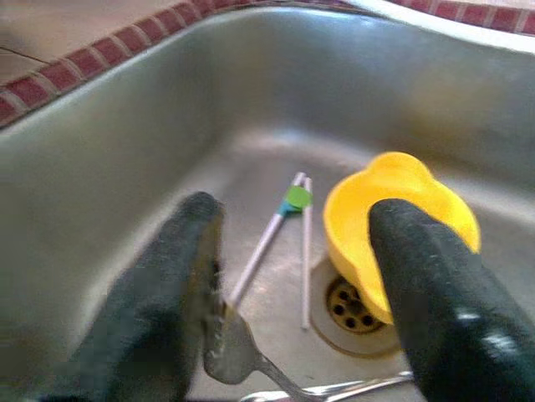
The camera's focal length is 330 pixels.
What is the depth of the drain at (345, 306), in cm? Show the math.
Actual size ≈ 4.3 cm
Edge pixels: (330, 286), (366, 333)
Size in pixels = √((366 − 330)² + (333 − 286)²) = 59 px
Distance = focal length × actual size ÷ size in pixels = 330 × 4.3 ÷ 59 = 24.1 cm
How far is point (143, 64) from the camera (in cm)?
24.3
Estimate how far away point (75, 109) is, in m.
0.209
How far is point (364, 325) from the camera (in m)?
0.246
